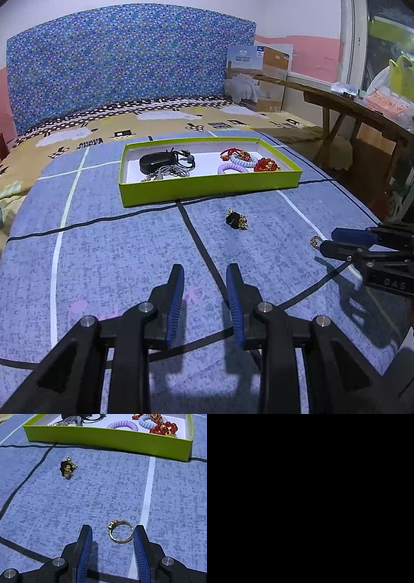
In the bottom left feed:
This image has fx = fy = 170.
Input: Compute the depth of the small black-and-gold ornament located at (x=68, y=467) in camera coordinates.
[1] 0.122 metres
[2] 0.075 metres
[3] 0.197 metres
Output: 3
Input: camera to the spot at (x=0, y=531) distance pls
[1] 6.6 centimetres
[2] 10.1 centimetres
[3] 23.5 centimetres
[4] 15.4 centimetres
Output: 4
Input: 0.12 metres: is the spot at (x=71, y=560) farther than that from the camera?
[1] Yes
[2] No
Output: 2
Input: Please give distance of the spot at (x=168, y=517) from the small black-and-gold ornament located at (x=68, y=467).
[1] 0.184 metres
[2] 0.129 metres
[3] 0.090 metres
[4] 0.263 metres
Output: 2
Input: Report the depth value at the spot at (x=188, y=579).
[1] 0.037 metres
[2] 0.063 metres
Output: 2
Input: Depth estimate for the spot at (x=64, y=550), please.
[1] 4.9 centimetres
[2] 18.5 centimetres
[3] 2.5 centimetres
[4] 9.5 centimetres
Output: 4
